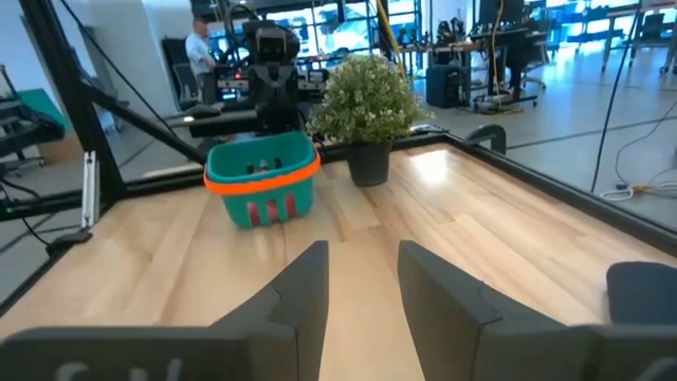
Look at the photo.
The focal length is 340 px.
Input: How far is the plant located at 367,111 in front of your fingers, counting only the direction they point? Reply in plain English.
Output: It's 0.430 m.
